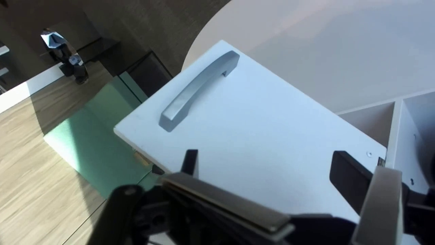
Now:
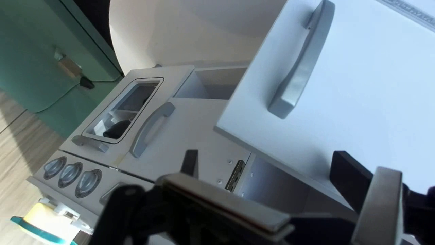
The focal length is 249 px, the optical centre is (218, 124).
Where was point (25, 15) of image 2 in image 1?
[112, 116]
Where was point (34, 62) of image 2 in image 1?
[116, 155]
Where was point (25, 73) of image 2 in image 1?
[108, 165]
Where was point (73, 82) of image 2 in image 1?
[147, 169]
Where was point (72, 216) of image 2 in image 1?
out of view
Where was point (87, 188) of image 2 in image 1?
out of view
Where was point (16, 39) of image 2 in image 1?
[103, 137]
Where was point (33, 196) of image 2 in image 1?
out of view
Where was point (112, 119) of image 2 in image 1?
hidden
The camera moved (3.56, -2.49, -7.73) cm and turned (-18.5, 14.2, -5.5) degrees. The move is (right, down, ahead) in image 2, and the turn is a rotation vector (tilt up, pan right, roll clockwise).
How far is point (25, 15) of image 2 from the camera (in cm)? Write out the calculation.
Match in image 1: (112, 116)
Lens distortion: small
Corrected for the turn = (112, 116) rotated by (18.5, -14.2, 5.5) degrees = (21, 6)
Disparity in y = 6 - 15 = -9 px, too small to triangulate
Depth ~ 162.1 cm
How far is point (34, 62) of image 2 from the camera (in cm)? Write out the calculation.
Match in image 1: (116, 155)
Lens distortion: small
Corrected for the turn = (116, 155) rotated by (18.5, -14.2, 5.5) degrees = (32, 57)
Disparity in y = 57 - 62 = -5 px, too small to triangulate
Depth ~ 182.1 cm
